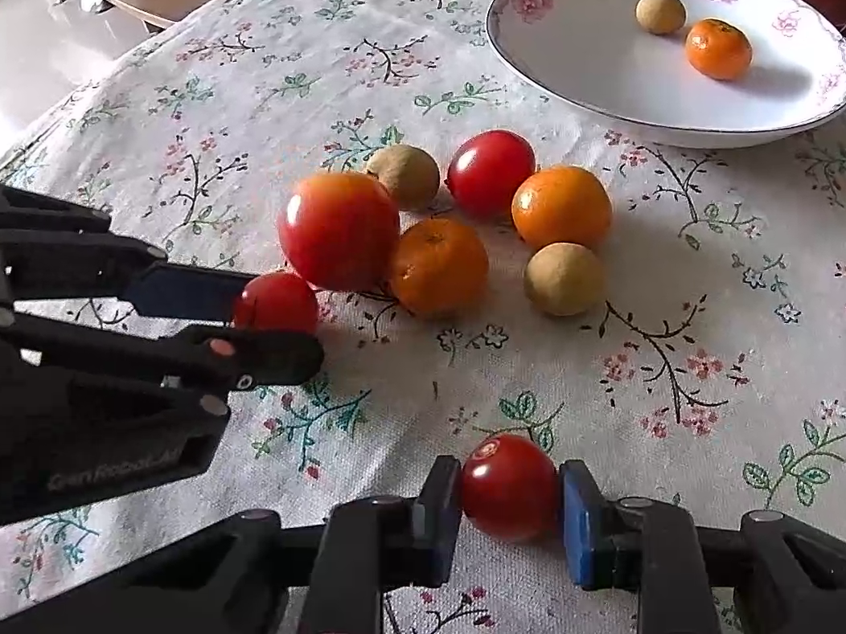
how wide is the tan round fruit located at 566,274, more than 1.2 cm? (yes/no)
Yes
How far is the cherry tomato located at 508,477 away from the tan round fruit located at 566,274? I need it in centimeters.
7.9 cm
Estimate the orange located at 562,205's real width, not how big it looks in the image. I need it in centimeters.
3.4 cm
Let me know the depth of the orange located at 562,205. I need it in centimeters.
19.7 cm
